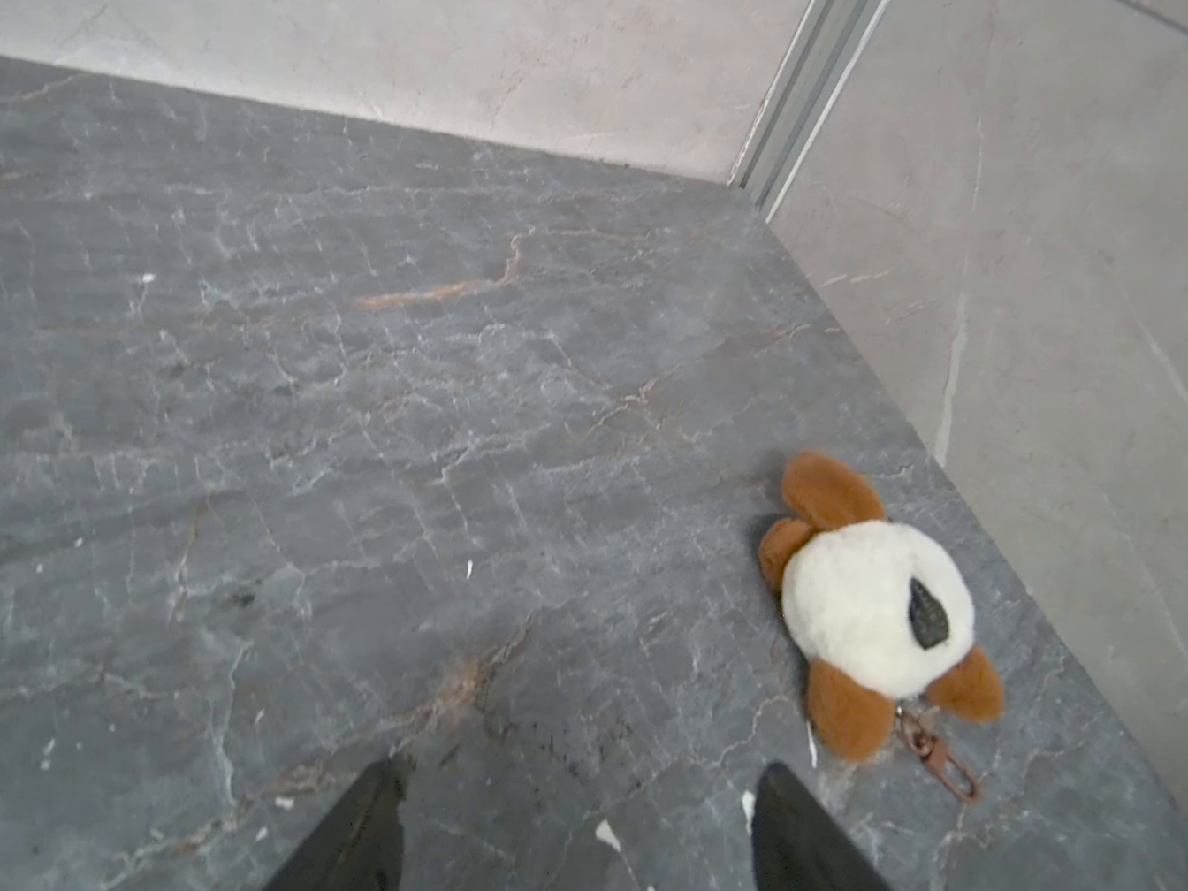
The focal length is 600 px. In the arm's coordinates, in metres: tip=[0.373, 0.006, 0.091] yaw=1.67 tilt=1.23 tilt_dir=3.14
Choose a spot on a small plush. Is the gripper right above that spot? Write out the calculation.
Small plush: at (879, 615)
Going straight down, the gripper lands at: (509, 886)
Offset right in the picture ≈ 0.115 m
Offset up in the picture ≈ 0.074 m
Picture right, in the arm's axes = (cos(yaw), sin(yaw)) = (cos(1.67), sin(1.67)) = (-0.099, 0.995)
Picture up, in the arm's axes = (-sin(yaw), cos(yaw)) = (-0.995, -0.099)
Move = offset right · picture right + offset up · picture up = 0.115 · (-0.099, 0.995) + 0.074 · (-0.995, -0.099) = (-0.085, 0.107) m
Target = tip + move = (0.373, 0.006) + (-0.085, 0.107) = (0.288, 0.113) m
Distance to move = √((-0.085)² + 0.107²) = 0.137 m
Lined up (within 0.02 m)? 0.137 ≥ 0.02, so no
